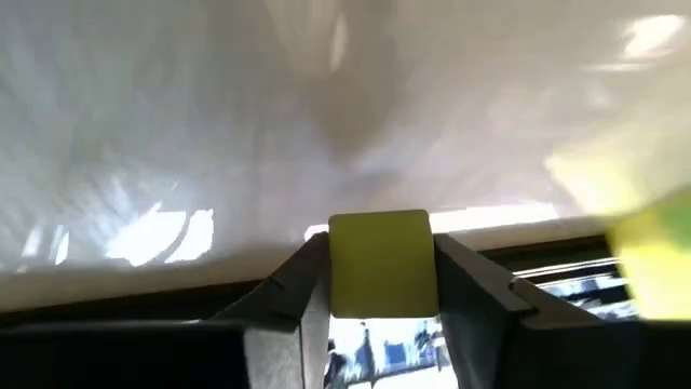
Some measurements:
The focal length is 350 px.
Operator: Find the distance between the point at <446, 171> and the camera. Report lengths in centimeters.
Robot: 12.9 cm
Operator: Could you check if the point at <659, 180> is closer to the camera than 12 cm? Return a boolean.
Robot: False
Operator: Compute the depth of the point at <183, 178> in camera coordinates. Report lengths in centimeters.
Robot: 10.4 cm
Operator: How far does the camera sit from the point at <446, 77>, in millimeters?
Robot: 91 mm
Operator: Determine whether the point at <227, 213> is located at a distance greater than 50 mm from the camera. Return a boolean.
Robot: True
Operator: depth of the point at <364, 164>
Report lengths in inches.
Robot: 4.6 in
